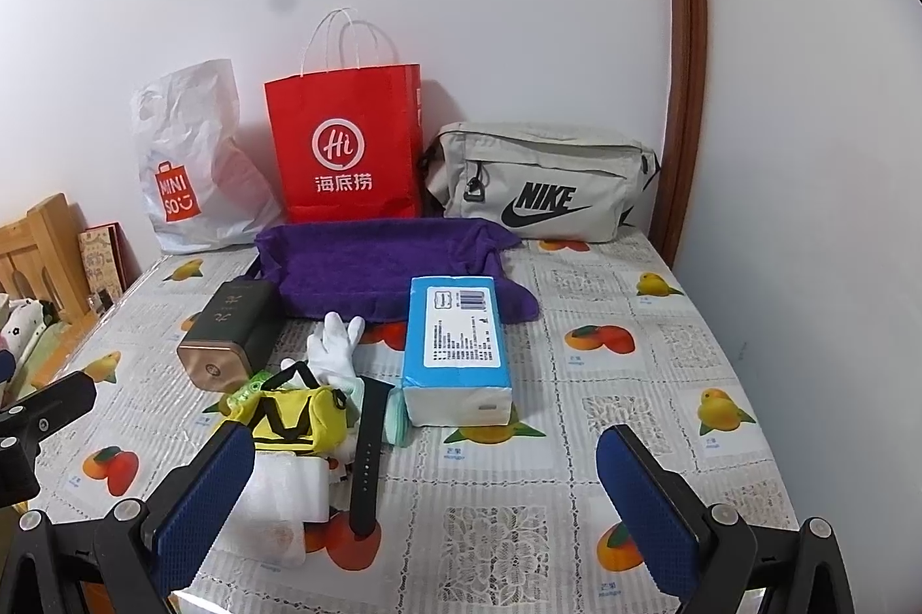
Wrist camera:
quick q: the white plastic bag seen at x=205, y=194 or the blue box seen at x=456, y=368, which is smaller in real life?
blue box
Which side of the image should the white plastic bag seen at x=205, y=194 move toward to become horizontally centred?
right
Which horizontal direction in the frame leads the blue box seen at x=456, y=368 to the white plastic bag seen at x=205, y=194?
left
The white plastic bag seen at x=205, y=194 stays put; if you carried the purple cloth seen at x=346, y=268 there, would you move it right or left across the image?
left
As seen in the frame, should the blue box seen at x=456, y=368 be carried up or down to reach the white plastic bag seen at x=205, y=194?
up
